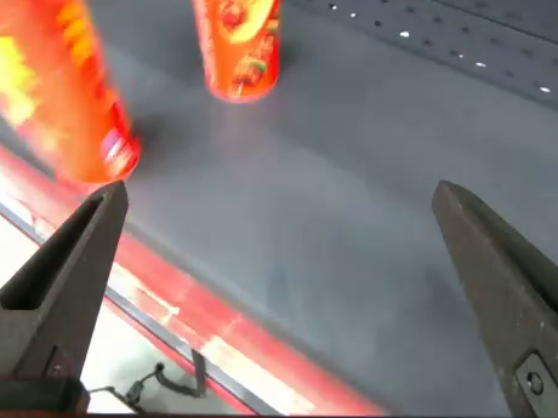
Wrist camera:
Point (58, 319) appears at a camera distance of 77 mm.
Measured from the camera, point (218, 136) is 333 mm away.
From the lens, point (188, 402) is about 1046 mm away.
